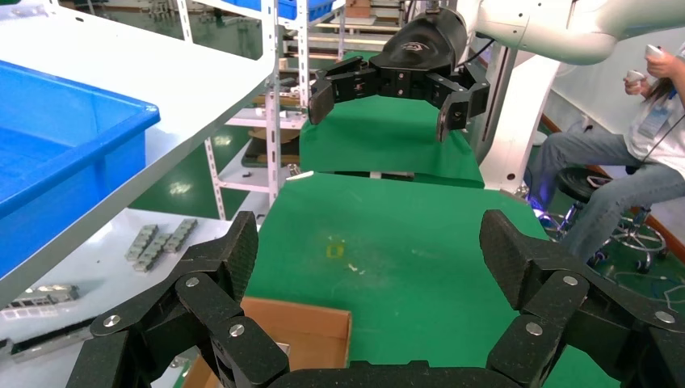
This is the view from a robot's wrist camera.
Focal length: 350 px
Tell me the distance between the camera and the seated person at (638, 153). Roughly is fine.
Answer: From the lens, the seated person at (638, 153) is about 1.7m away.
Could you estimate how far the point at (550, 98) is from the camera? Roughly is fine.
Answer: Looking through the camera, the point at (550, 98) is about 3.7m away.
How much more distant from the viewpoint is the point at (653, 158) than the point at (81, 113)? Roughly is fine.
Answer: With the point at (81, 113) set to zero depth, the point at (653, 158) sits at 1.3m.
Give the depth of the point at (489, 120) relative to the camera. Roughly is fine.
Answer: Relative to the camera, the point at (489, 120) sits at a depth of 1.8m.
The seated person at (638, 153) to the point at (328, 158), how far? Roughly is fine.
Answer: distance from the seated person at (638, 153) to the point at (328, 158) is roughly 1.5m
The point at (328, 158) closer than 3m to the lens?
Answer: Yes.
